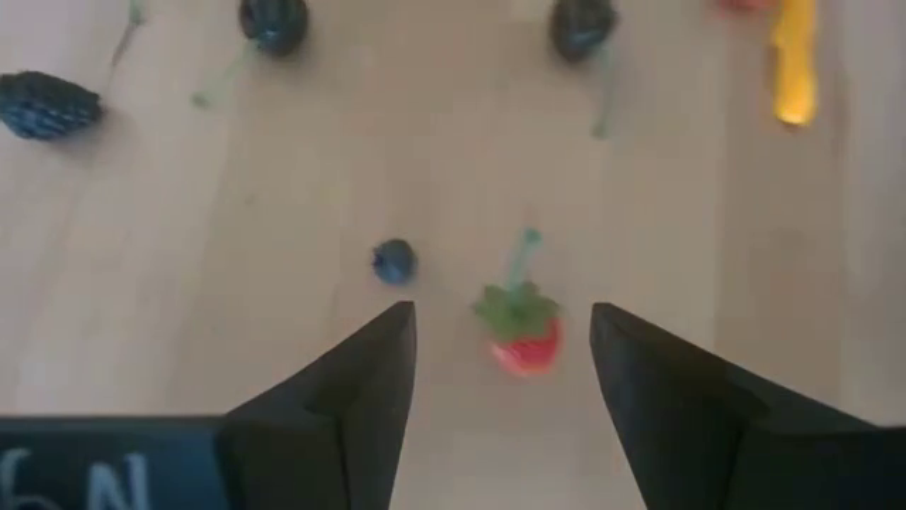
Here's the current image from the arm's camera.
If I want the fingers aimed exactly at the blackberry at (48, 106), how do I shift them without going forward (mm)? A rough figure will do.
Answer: 148 millimetres left, 48 millimetres up
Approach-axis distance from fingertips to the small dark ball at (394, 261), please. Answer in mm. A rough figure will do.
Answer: 52 millimetres
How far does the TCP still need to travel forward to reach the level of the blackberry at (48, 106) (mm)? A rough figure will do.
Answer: 65 millimetres
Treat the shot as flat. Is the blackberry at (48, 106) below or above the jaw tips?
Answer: above
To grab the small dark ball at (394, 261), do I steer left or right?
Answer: left
